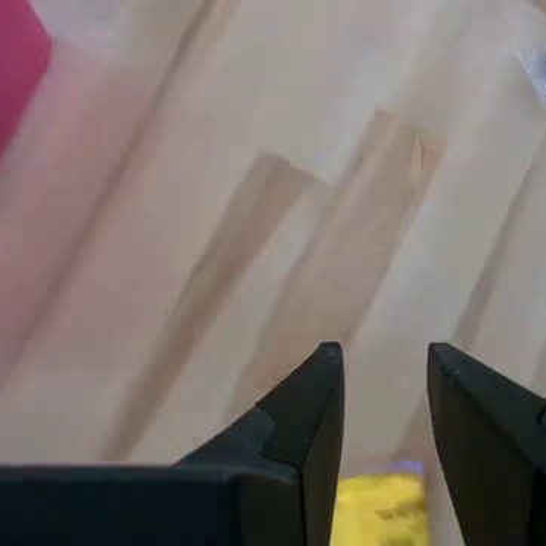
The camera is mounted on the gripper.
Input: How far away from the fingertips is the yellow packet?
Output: 15 cm.
